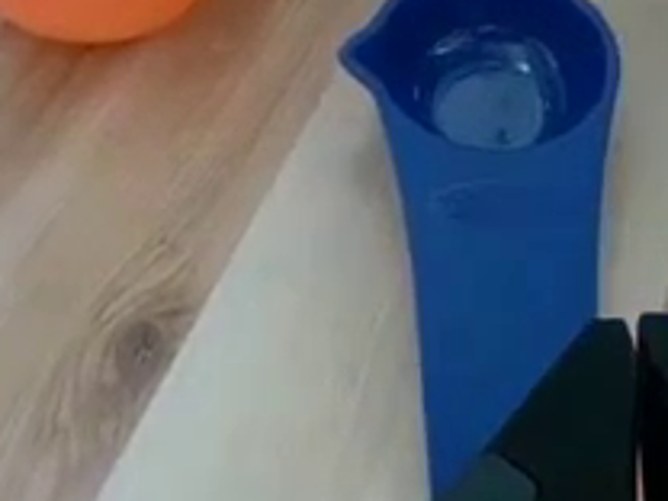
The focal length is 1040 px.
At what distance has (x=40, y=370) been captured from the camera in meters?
0.212

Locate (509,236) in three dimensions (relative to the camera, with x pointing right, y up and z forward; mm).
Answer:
(34, 3, 196)

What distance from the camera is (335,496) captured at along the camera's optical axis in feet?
0.637

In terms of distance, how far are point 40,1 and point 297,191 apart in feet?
0.218

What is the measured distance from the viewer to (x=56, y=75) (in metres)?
0.250

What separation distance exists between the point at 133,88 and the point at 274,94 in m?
0.032

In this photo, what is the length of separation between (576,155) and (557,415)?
132 mm

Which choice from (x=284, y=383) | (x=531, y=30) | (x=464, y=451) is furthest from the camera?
(x=531, y=30)

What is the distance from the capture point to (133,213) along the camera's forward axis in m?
0.229

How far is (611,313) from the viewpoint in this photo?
0.209 meters

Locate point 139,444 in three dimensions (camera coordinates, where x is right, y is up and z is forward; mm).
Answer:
(-34, -35, 203)

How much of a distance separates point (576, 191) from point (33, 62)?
0.130 meters

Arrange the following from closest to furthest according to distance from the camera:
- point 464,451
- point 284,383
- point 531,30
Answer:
point 464,451, point 284,383, point 531,30

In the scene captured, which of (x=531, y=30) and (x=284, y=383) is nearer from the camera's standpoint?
(x=284, y=383)

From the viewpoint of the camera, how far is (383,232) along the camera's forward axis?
0.223 metres

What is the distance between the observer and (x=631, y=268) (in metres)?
0.214

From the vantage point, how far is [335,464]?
0.197 m

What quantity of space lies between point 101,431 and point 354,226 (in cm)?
6.3

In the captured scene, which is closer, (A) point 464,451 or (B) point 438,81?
(A) point 464,451

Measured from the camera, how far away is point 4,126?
242mm

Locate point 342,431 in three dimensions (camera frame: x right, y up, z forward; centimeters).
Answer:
(0.3, -3.4, 20.1)

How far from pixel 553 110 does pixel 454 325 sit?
0.063 m
